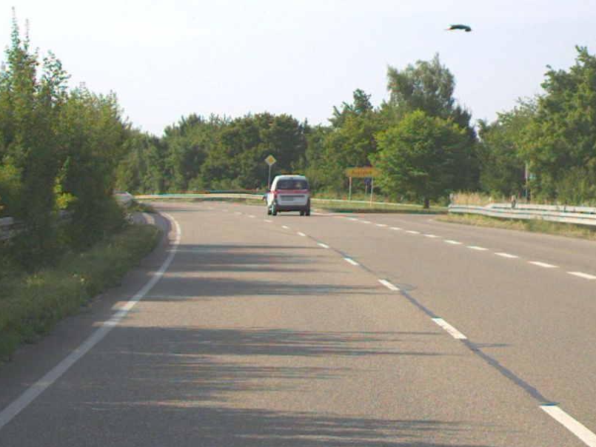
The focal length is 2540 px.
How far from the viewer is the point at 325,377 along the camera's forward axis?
66.9 feet

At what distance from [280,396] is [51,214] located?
18.7 m

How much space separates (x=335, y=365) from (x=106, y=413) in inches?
191

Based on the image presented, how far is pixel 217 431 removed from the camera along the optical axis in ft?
52.6

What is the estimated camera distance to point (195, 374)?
20731mm

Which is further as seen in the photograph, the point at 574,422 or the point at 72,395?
the point at 72,395

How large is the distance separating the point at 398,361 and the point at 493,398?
12.7 feet

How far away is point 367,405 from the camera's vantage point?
17.9 m

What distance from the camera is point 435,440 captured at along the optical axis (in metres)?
15.6

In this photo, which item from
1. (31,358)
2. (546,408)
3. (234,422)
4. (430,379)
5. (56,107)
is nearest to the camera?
(234,422)

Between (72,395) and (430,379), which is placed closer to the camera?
(72,395)

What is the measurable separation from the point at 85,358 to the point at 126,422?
5.83m

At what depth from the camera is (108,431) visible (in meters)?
15.9

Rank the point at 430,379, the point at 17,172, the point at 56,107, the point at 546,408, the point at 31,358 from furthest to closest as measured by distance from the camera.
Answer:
the point at 56,107 > the point at 17,172 > the point at 31,358 > the point at 430,379 > the point at 546,408

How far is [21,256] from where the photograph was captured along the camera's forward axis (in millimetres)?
30876

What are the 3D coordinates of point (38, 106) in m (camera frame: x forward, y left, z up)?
(36.95, 3.77, 1.69)

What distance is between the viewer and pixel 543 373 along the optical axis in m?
21.0

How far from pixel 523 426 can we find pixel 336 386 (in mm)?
3186

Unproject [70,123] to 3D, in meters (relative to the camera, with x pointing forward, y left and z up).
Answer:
(37.23, 3.33, 1.45)

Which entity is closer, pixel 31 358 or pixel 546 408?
pixel 546 408

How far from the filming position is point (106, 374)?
2052cm

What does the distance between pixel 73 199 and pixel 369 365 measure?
19530 mm

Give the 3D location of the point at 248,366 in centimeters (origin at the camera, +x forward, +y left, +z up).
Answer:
(2177, 43, -122)
